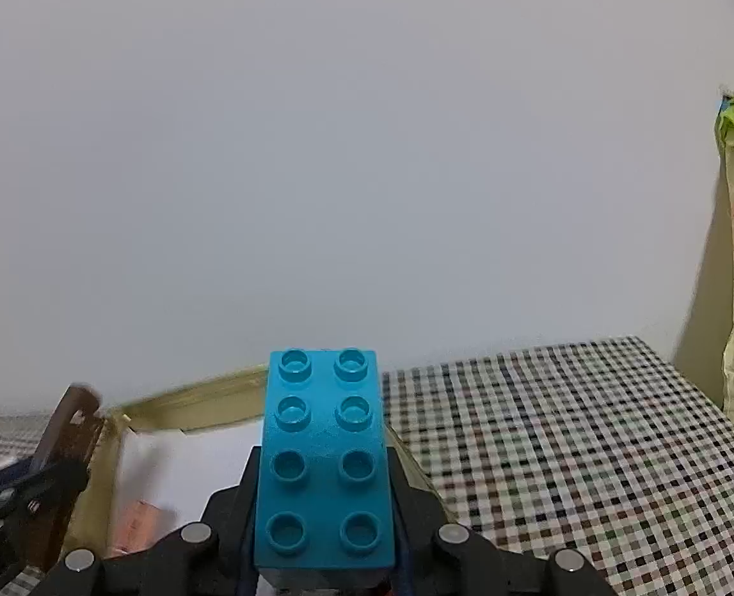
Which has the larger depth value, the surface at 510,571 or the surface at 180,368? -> surface at 180,368
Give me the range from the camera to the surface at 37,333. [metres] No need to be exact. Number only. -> 0.35
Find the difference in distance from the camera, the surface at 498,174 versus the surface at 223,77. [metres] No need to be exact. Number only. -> 0.05
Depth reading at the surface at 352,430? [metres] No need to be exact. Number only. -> 0.10
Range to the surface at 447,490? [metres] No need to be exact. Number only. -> 0.23
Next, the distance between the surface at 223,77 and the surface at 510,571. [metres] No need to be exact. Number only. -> 0.36
